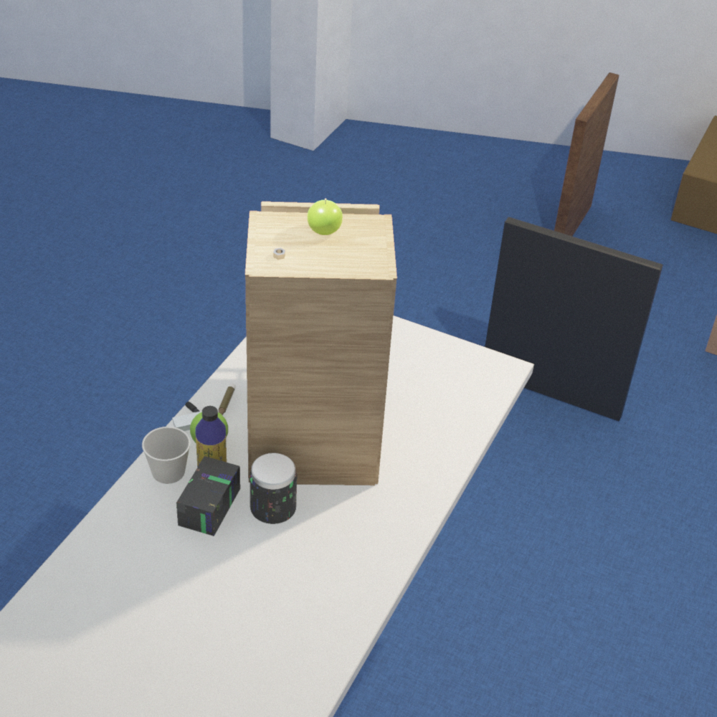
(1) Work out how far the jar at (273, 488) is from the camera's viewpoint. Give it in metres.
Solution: ~2.19 metres.
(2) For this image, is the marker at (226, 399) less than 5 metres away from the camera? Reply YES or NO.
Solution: YES.
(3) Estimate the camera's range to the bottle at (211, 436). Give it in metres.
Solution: ~2.27 metres.
